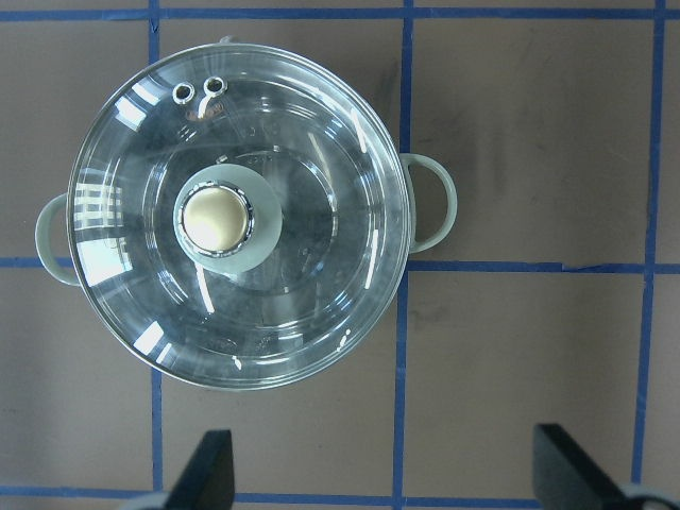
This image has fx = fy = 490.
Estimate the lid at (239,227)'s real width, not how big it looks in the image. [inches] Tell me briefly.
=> roughly 9.3 inches
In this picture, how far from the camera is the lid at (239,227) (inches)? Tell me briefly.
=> Looks like 11.1 inches.
